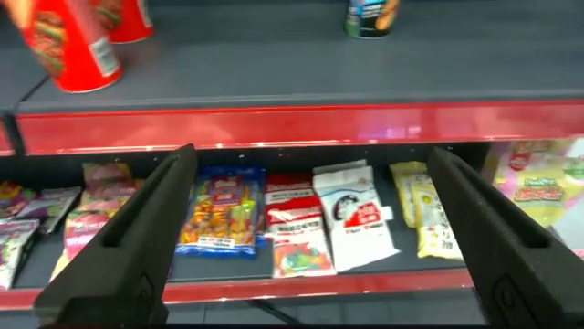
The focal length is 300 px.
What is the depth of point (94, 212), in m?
0.649
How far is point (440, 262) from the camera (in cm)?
62.2
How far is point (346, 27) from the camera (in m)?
0.414
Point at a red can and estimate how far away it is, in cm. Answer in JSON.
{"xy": [66, 37], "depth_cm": 27.1}
